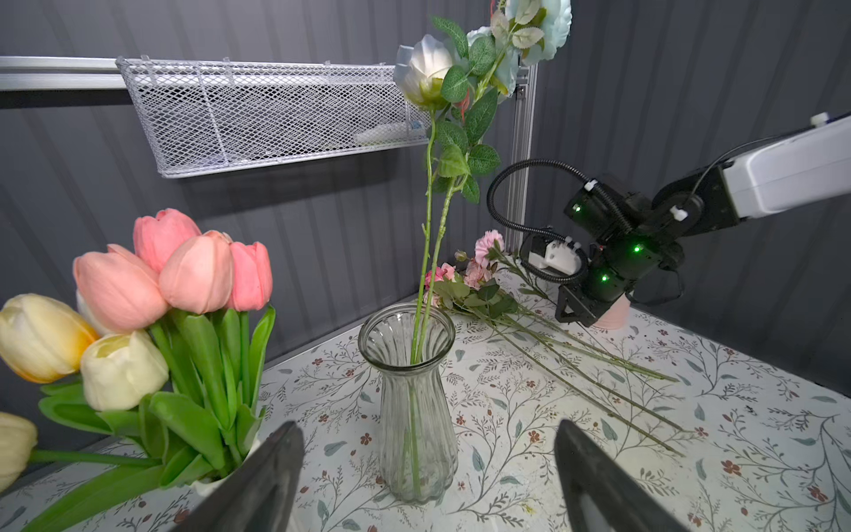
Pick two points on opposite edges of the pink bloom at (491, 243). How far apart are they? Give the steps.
True size ~ 8.5 cm
Opposite edges: (474, 261), (501, 234)
Size in pixels = sqrt((501 - 474)**2 + (261 - 234)**2) = 38 px
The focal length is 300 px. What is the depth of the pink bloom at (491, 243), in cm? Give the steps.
Depth = focal length * true size / size in pixels = 300 * 8.5 / 38 = 67.1 cm
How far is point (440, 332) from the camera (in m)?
0.316
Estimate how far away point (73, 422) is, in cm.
16.9
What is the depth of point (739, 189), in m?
0.270
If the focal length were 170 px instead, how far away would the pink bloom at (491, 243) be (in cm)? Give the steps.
Depth = focal length * true size / size in pixels = 170 * 8.5 / 38 = 38.0 cm
